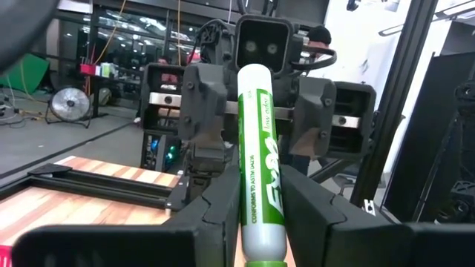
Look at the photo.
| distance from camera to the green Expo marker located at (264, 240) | 0.08 metres |
